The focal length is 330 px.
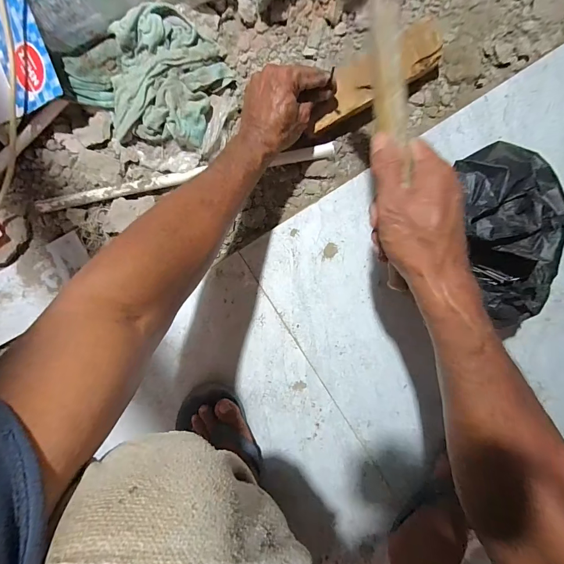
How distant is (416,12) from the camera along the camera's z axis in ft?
1.586

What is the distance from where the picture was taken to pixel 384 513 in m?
0.544

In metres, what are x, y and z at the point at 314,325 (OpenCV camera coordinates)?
(0.050, 0.066, 0.501)

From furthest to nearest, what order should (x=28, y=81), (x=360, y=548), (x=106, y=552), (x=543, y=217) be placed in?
(x=360, y=548) → (x=28, y=81) → (x=543, y=217) → (x=106, y=552)

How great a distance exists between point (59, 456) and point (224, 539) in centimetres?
7.7

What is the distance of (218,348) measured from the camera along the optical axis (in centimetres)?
50.5

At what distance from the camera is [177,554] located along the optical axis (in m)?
0.118

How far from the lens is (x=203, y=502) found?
14.0 centimetres

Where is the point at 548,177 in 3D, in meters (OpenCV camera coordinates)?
(0.338, -0.133, 0.419)

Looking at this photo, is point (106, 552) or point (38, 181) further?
point (38, 181)

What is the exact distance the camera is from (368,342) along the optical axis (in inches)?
19.87

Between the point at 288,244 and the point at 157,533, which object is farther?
the point at 288,244

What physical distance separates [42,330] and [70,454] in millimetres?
87

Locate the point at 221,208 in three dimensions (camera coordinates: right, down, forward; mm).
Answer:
(-59, -71, 320)

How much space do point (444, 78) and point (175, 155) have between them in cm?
41.3

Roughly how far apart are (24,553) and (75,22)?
22.10 inches

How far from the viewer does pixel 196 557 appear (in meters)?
0.120

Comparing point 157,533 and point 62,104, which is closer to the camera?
point 157,533

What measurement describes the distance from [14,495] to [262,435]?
439mm

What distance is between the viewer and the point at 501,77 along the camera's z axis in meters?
0.493

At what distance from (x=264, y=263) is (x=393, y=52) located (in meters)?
0.299

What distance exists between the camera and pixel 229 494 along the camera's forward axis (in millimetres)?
157

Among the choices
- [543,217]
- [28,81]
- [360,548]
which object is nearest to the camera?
[543,217]
